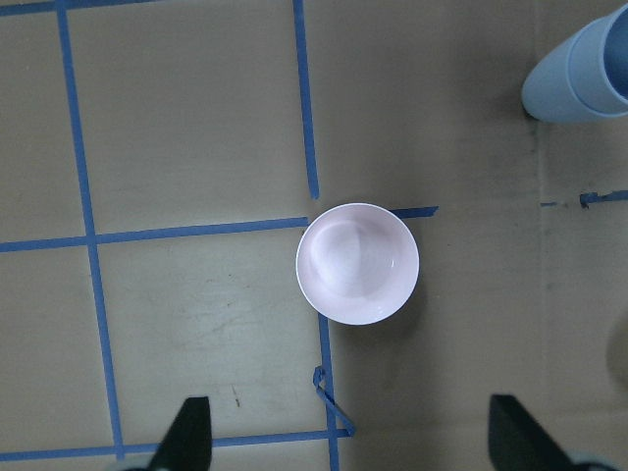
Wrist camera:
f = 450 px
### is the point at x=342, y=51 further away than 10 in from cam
Yes.

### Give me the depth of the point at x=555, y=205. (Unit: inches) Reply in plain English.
The camera sees the point at x=555, y=205 at a depth of 18.7 in.

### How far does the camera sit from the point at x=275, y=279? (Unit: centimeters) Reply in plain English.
From the viewpoint of this photo, the point at x=275, y=279 is 48.7 cm away.

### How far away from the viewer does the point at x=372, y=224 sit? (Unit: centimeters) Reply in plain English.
The point at x=372, y=224 sits 46.3 cm from the camera.

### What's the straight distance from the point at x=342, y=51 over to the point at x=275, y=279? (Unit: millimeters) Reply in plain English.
The point at x=275, y=279 lies at a distance from the point at x=342, y=51 of about 245 mm.

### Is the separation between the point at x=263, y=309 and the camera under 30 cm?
No.

